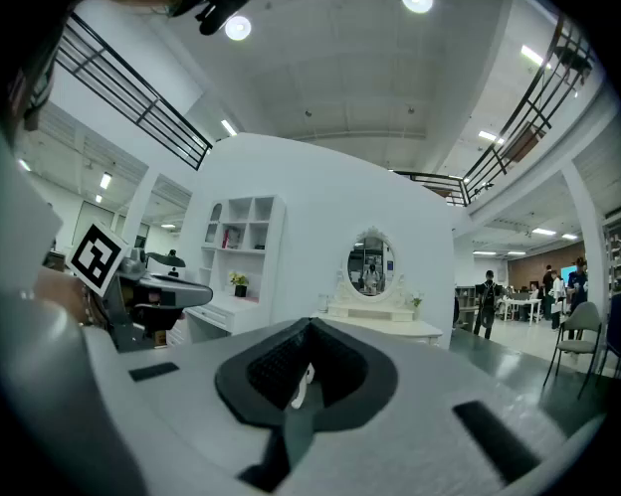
<question>What's the camera's distance to pixel x=258, y=171? Round it. Write numbers in words.</question>
<answer>seven feet</answer>
<question>Let me know the depth of pixel x=342, y=165. Round it. Write numbers in words.</question>
<answer>six feet</answer>
<question>Going by depth from the camera, is pixel x=434, y=168 the nearer one relative to pixel x=293, y=348? Reply YES or NO.</question>
<answer>NO</answer>
<question>When you look at this photo, can you tell me which of the two, pixel x=274, y=197 or pixel x=437, y=155, is positioned farther away from the camera that took it?</question>
<answer>pixel x=437, y=155</answer>
<question>How far from pixel x=306, y=269 is pixel x=437, y=155? Round it. Write numbers in words.</question>
<answer>nineteen feet</answer>
